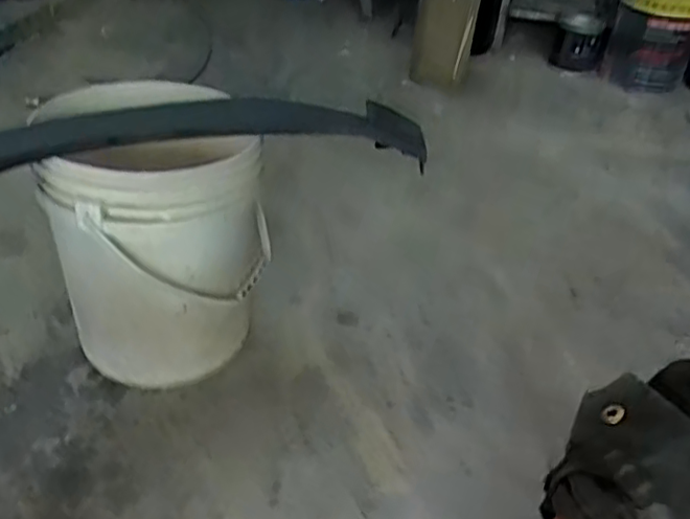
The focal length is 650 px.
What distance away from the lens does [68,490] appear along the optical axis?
79.4cm

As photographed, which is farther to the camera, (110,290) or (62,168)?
(110,290)

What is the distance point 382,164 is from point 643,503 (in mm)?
943

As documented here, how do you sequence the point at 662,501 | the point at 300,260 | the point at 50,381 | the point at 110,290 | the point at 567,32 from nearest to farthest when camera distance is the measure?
the point at 662,501
the point at 110,290
the point at 50,381
the point at 300,260
the point at 567,32

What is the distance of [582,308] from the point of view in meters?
1.16

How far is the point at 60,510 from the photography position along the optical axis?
77.4 cm

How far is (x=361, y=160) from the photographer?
1.22 m

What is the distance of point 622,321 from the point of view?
3.896 feet

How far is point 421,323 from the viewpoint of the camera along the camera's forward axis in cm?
112.5

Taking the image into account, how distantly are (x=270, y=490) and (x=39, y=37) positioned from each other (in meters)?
1.60

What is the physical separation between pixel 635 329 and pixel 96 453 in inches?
36.91

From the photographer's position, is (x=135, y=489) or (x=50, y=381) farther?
(x=50, y=381)

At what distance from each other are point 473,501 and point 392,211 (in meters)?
0.61

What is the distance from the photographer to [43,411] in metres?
0.89

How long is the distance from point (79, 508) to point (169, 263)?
31.2 cm

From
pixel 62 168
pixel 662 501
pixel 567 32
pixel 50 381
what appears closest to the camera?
pixel 662 501

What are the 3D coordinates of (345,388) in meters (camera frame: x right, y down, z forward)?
(0.001, 0.194, 0.977)

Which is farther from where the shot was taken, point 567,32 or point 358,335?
point 567,32

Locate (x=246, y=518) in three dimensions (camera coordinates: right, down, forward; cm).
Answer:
(-12.2, 31.9, 80.1)

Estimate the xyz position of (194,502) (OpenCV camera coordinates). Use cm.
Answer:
(-18.5, 30.0, 80.0)

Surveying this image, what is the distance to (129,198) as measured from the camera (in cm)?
75.2

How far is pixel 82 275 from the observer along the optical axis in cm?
83.6

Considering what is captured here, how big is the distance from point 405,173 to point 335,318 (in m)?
0.29
